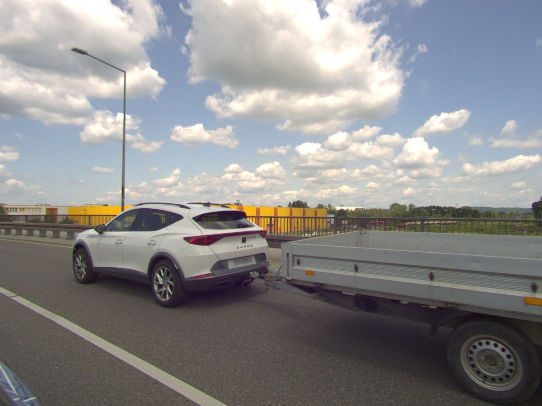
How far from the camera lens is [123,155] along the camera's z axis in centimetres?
1775

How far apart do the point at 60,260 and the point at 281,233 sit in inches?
327

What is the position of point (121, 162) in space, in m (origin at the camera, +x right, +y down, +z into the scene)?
(-7.80, -2.06, 17.58)

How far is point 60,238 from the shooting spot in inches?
633

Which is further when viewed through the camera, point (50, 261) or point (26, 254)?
point (26, 254)

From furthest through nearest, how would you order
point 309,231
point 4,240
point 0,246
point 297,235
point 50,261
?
1. point 4,240
2. point 0,246
3. point 50,261
4. point 309,231
5. point 297,235

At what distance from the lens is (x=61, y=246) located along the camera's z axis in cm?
1324

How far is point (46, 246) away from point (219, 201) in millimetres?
11499

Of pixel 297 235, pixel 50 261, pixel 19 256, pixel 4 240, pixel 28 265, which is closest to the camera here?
pixel 297 235

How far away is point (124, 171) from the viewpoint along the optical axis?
1773 centimetres

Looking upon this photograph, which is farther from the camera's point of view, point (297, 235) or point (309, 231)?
point (309, 231)

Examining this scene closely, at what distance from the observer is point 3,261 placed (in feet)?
31.6

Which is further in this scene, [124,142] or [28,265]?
[124,142]

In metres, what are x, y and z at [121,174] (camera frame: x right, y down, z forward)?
(-7.82, -1.43, 17.65)

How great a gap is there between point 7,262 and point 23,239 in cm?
759

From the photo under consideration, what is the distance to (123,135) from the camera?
699 inches

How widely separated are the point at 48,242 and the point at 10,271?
7156 millimetres

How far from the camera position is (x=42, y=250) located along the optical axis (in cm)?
1205

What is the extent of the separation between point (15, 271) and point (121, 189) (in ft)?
32.8

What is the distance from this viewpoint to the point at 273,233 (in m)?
4.21

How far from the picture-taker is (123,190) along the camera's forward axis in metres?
17.7

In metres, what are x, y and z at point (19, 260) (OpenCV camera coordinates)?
(-7.27, 1.61, 9.75)

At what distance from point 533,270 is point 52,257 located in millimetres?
11621
